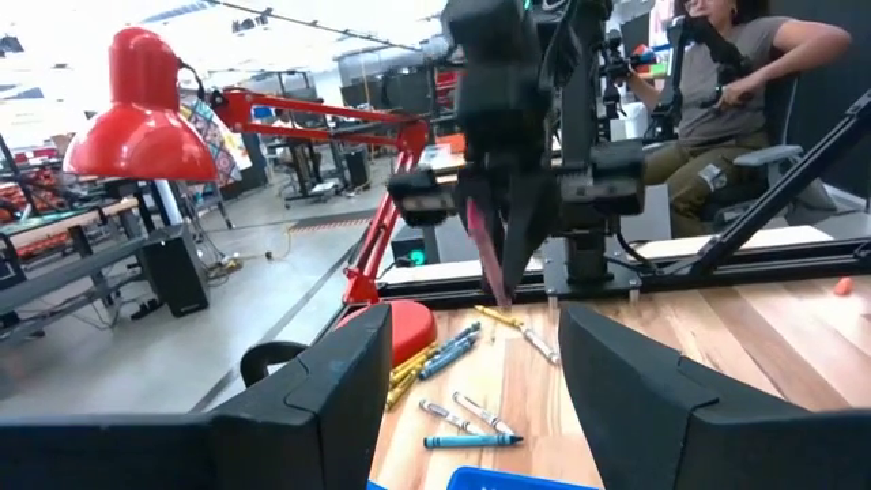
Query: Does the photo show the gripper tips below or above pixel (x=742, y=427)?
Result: The gripper tips appear above pixel (x=742, y=427) in the photo.
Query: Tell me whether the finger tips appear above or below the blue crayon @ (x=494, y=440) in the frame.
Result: The finger tips appear above the blue crayon @ (x=494, y=440) in the frame.
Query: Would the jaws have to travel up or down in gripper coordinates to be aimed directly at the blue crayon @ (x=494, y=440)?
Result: Move the gripper down.
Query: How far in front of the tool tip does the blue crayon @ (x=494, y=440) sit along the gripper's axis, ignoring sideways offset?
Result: 220 millimeters more.
